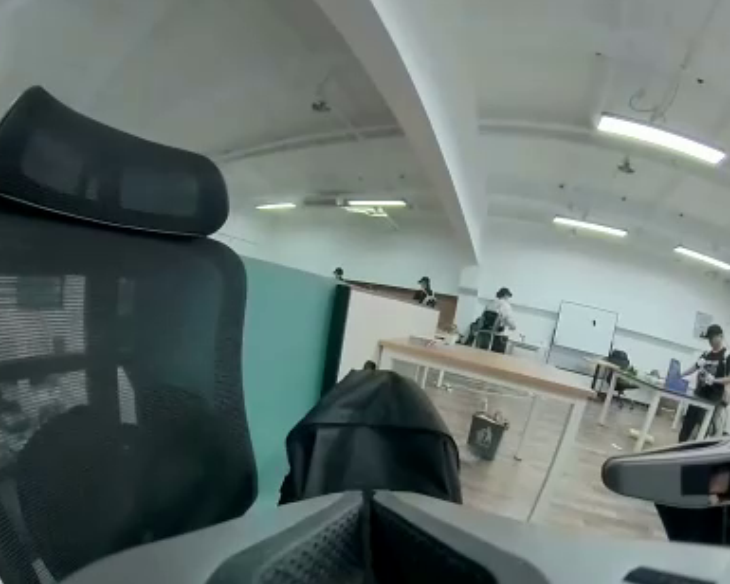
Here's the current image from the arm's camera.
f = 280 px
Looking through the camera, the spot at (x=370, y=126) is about 3890 millimeters away.
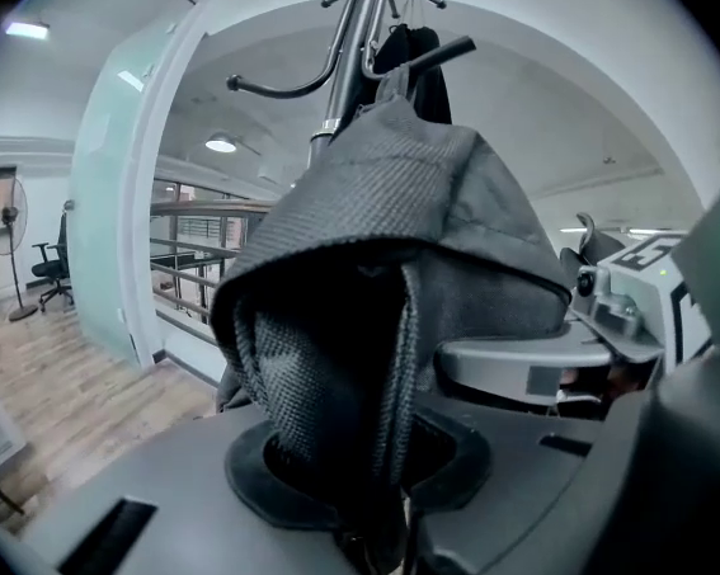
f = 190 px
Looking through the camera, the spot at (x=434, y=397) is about 79 millimeters away.
